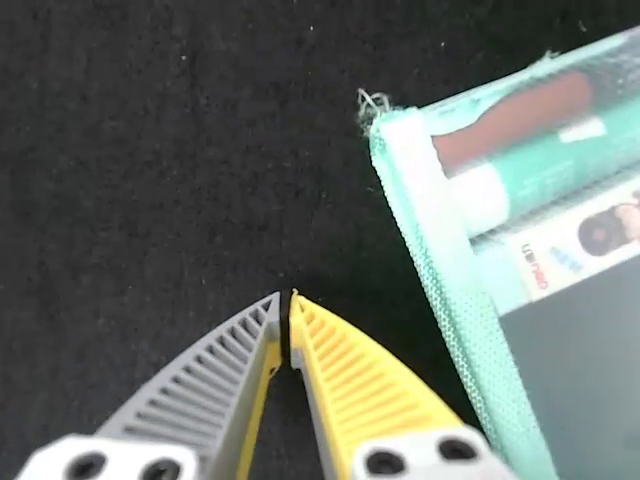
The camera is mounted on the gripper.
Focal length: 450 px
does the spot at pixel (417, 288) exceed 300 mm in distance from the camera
No.
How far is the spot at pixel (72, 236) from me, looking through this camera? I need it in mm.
146 mm, roughly.
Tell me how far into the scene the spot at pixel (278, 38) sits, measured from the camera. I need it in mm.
Somewhere near 148 mm.
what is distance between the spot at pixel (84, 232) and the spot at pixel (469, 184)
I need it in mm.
roughly 122 mm
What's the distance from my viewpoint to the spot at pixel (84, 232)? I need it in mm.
The spot at pixel (84, 232) sits about 146 mm away.
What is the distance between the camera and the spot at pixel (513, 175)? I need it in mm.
Estimated at 139 mm.
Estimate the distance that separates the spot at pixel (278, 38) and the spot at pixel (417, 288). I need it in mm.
About 92 mm apart.
